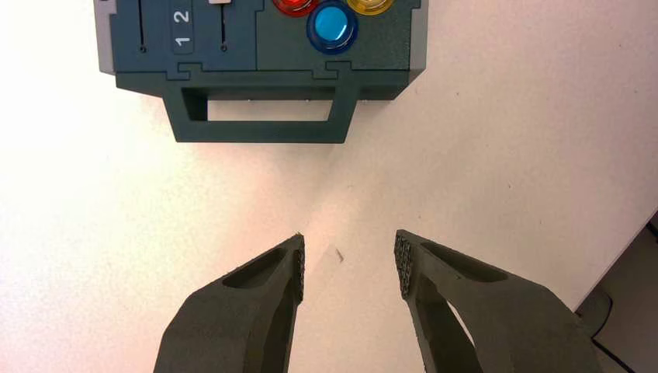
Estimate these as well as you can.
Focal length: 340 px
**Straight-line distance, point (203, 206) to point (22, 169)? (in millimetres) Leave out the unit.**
190

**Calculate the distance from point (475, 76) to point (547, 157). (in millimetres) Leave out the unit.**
98

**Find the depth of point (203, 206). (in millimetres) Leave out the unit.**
327

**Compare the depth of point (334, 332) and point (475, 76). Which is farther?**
point (334, 332)

